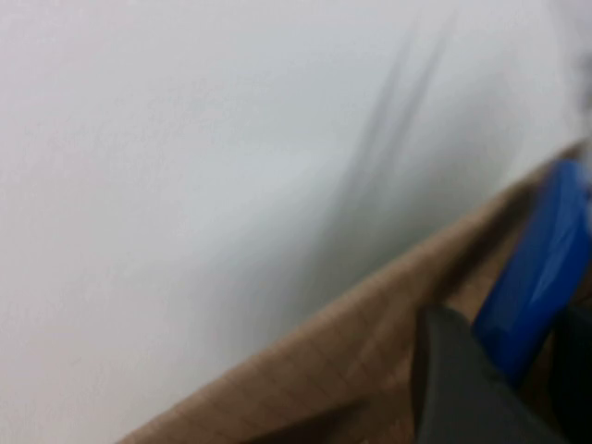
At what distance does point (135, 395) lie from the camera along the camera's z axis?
0.877 ft

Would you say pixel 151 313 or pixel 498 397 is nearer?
pixel 498 397

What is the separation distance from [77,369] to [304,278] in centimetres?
10.9

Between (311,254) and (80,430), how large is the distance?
139 mm

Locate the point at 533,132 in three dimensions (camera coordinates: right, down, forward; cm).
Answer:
(10.7, -4.6, 25.3)

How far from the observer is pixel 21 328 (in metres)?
0.25

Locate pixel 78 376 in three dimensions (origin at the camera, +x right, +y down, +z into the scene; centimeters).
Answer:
(-9.6, 6.4, 25.3)

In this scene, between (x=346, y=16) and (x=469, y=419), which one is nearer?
(x=469, y=419)

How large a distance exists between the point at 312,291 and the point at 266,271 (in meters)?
0.02

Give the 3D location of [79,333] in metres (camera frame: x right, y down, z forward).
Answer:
(-0.095, 0.044, 0.251)

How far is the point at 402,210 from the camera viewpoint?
0.833 feet

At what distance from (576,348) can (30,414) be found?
23.3cm

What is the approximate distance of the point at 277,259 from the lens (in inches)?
10.02

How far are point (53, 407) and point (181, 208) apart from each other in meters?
0.11

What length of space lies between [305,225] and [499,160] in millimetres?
92

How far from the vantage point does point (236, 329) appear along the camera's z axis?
261 mm

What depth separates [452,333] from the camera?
9.6 centimetres

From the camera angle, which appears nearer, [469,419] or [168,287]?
[469,419]

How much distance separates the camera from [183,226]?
0.813ft

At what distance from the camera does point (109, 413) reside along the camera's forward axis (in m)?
0.27

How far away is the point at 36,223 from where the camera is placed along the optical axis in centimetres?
24.6
